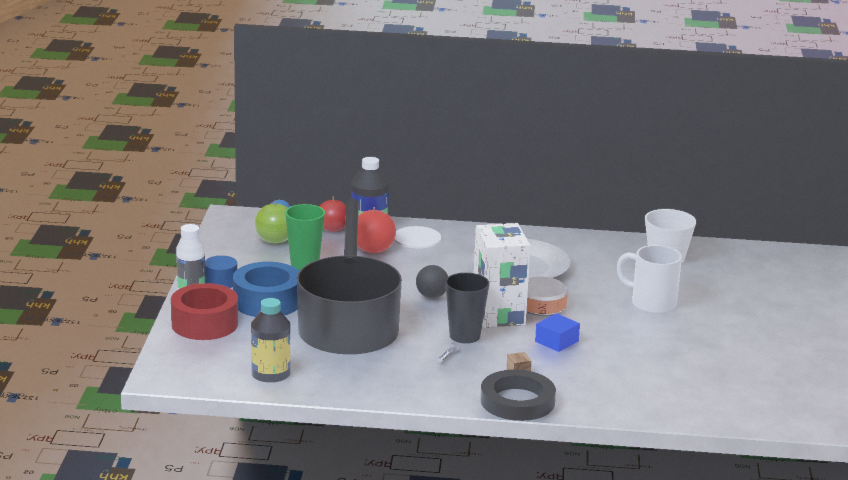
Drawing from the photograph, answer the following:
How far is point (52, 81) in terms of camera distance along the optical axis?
5833 millimetres

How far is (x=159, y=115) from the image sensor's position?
5.60m

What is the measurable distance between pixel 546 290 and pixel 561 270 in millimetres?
125

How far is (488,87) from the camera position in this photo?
11.976ft

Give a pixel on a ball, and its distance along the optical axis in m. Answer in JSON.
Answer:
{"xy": [431, 281], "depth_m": 3.101}

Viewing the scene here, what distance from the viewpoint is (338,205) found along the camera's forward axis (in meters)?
3.34

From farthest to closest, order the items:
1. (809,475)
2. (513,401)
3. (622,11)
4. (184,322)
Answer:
1. (622,11)
2. (809,475)
3. (184,322)
4. (513,401)

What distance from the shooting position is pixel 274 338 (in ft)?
9.28

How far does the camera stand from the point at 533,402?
278.2 centimetres

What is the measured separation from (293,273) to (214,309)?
182 mm

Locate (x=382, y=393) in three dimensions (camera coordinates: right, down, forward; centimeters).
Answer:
(-6.4, 23.6, 284.0)

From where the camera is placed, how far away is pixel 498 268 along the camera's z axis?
9.851 feet

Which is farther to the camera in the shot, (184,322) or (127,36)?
(127,36)

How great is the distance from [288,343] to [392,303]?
197mm

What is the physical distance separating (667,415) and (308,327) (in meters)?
0.59

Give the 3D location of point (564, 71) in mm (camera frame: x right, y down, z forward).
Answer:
(276, -331, 3622)

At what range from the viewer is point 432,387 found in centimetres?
286.1

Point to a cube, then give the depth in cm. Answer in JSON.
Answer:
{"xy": [518, 361], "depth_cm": 288.4}

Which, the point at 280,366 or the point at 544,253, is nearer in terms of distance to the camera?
the point at 280,366
